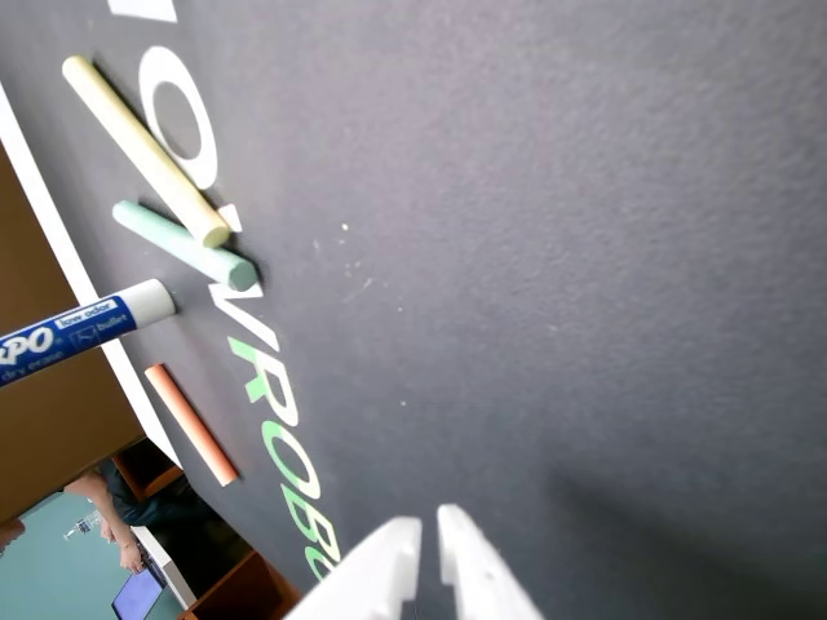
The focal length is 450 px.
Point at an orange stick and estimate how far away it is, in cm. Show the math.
Position in the image: (193, 424)
Endpoints: (152, 366), (230, 480)
Apparent size = sqrt((230 - 152)^2 + (480 - 366)^2) = 138 px
Actual size ≈ 8.0 cm
Distance = focal length * actual size / apparent size = 450 * 8.0 / 138 = 26.1 cm
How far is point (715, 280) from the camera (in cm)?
5.9
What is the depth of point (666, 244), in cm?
6.1
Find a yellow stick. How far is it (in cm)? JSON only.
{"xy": [142, 147], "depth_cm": 13.9}
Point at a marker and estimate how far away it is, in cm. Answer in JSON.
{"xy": [85, 330], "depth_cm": 18.2}
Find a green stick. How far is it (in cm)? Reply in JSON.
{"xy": [182, 243], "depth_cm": 15.0}
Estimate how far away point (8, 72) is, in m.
0.23
